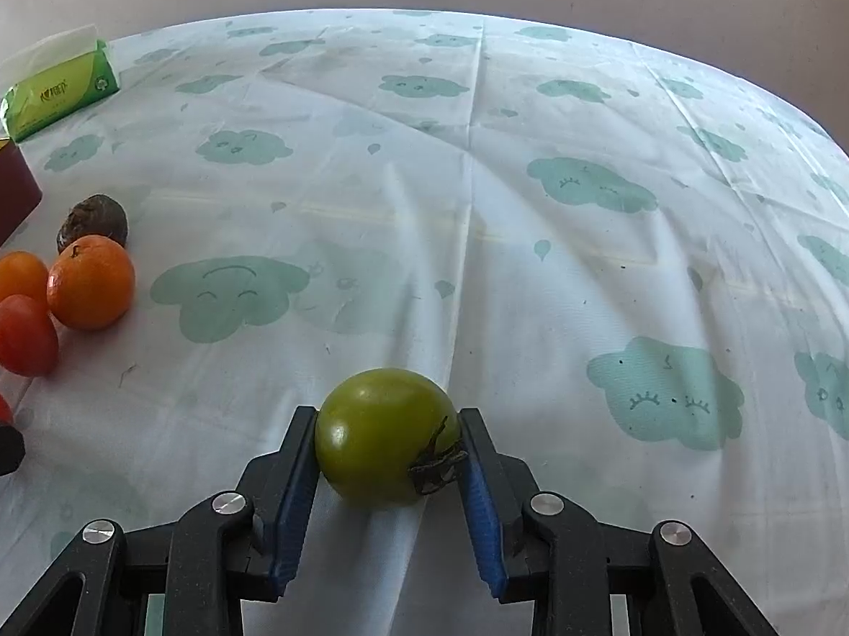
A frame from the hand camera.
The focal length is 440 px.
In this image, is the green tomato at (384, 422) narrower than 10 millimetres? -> No
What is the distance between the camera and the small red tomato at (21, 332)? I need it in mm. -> 125 millimetres
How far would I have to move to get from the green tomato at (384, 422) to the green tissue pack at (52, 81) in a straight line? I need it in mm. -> 467 millimetres
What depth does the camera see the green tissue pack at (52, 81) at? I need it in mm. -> 310 millimetres
